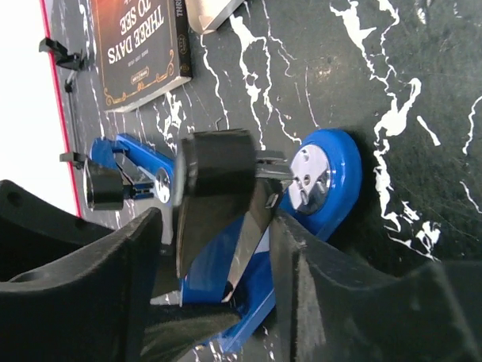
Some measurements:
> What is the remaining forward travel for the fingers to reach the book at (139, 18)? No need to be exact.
8 inches.
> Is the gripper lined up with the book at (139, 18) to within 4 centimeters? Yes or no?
No.
